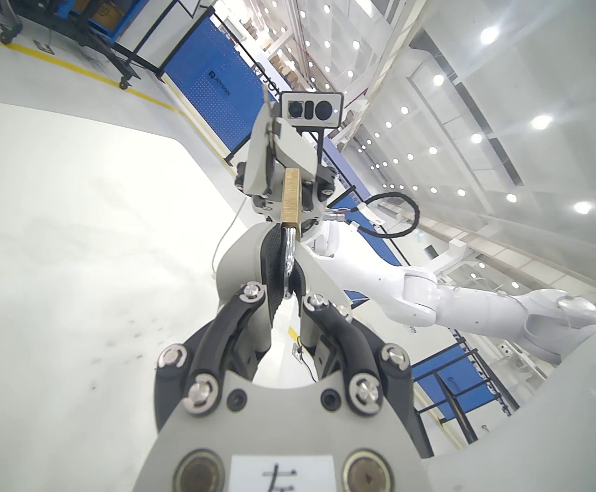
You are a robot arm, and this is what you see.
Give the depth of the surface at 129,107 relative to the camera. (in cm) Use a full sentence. The camera sees the surface at 129,107 at a depth of 173.7 cm.
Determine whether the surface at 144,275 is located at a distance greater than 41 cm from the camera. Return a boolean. False
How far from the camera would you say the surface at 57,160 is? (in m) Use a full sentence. The z-distance from the camera to the surface at 57,160 is 0.282 m.
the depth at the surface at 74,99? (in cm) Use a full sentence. Measured from the camera, the surface at 74,99 is 126.2 cm away.
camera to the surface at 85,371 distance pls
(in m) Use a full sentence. The camera is separated from the surface at 85,371 by 0.195 m.
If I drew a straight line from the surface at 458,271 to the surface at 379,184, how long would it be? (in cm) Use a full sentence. Going straight from the surface at 458,271 to the surface at 379,184 covers 362.6 cm.
